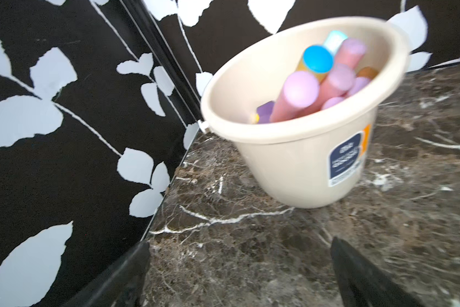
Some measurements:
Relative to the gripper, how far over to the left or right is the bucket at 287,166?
That's 2.0 in right.
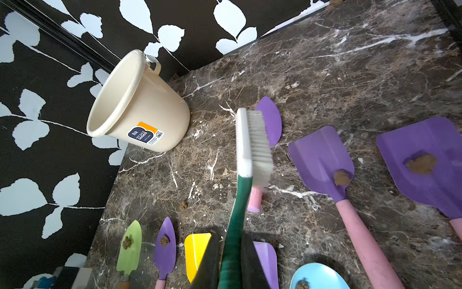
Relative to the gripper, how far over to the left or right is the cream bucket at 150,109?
That's 6.9 in left.
